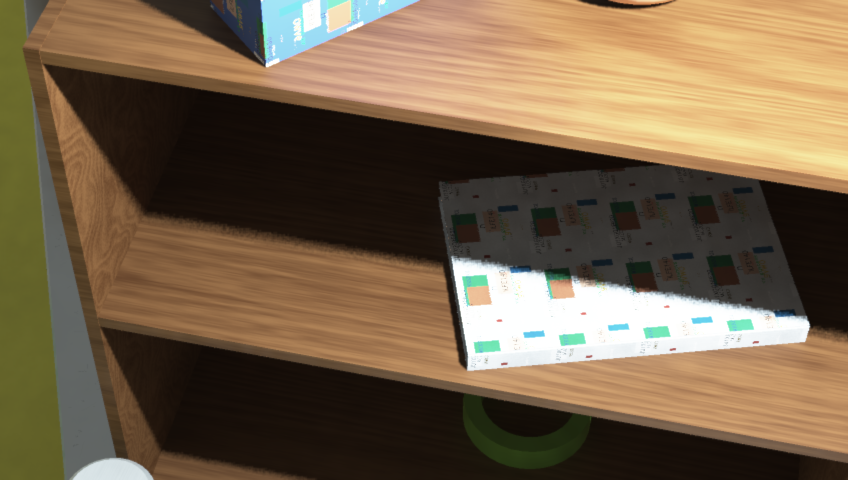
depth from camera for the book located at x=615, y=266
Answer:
107.1 centimeters
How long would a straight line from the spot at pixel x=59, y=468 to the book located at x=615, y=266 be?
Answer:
133.2 centimeters
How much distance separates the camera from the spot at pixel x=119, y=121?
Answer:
103.3 centimeters
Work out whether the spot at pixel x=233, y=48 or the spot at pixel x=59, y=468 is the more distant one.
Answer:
the spot at pixel x=59, y=468
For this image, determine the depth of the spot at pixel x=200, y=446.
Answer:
127.0 centimeters
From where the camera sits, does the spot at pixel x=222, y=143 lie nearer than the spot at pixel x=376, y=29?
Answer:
no
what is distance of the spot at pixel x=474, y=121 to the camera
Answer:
85.0 centimeters
